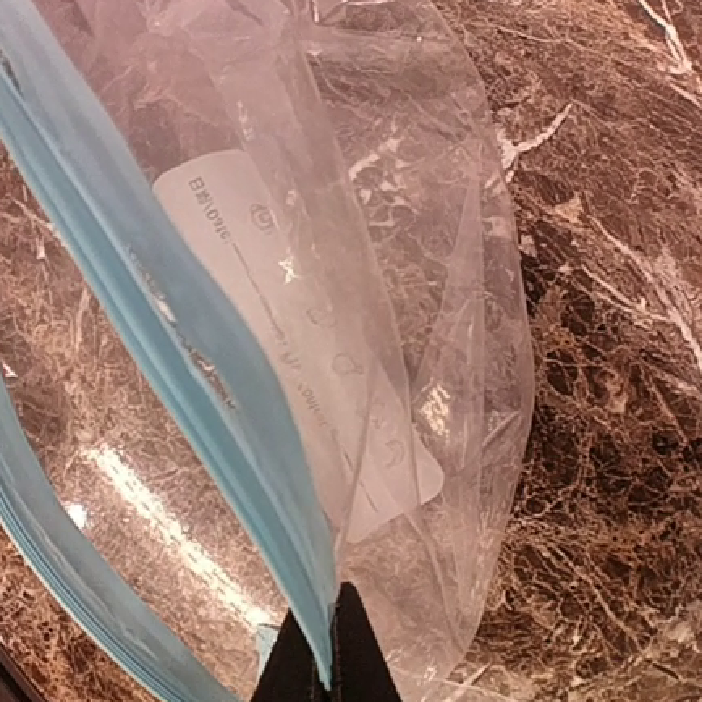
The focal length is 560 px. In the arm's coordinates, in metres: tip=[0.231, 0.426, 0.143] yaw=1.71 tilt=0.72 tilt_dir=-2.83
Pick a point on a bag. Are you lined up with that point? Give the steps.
Bag: at (337, 293)
Where the gripper would land, going straight down: (371, 538)
Error right in the picture ≈ -0.013 m
Error up in the picture ≈ 0.098 m
Picture right, in the arm's axes = (cos(yaw), sin(yaw)) = (cos(1.71), sin(1.71)) = (-0.139, 0.990)
Picture up, in the arm's axes = (-sin(yaw), cos(yaw)) = (-0.990, -0.139)
Move = error right × picture right + error up × picture up = -0.013 × (-0.139, 0.990) + 0.098 × (-0.990, -0.139) = (-0.095, -0.026) m
New position = tip + move = (0.231, 0.426) + (-0.095, -0.026) = (0.136, 0.400) m
Length of the move = √((-0.095)² + (-0.026)²) = 0.098 m
Lined up (within 0.02 m)? 0.098 ≥ 0.02, so no
